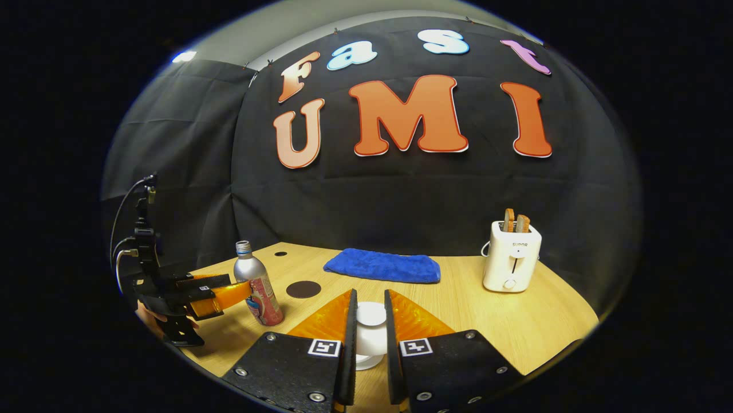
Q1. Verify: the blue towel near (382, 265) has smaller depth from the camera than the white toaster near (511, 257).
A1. nope

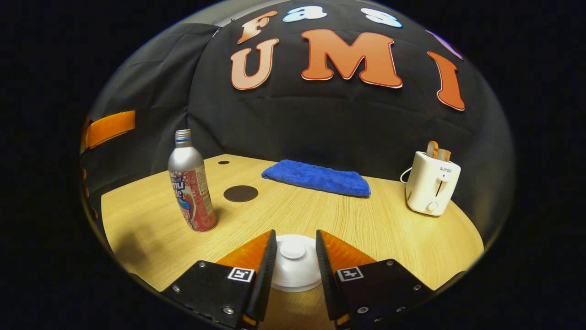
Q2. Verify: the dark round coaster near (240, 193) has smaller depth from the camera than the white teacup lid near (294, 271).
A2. nope

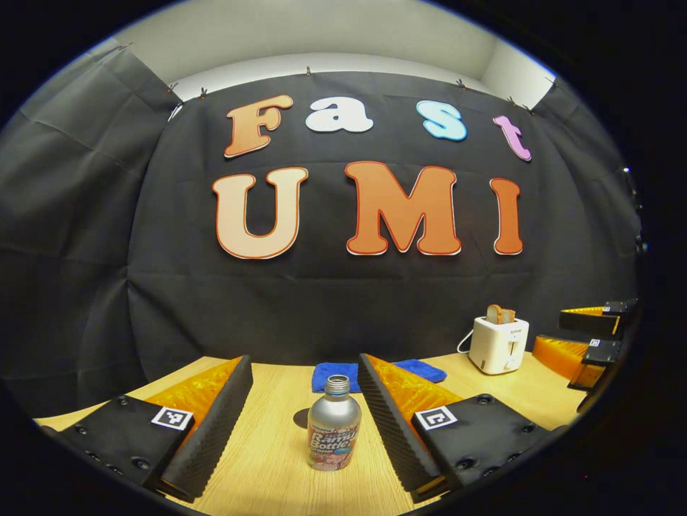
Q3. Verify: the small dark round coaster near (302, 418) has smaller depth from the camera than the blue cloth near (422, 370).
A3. yep

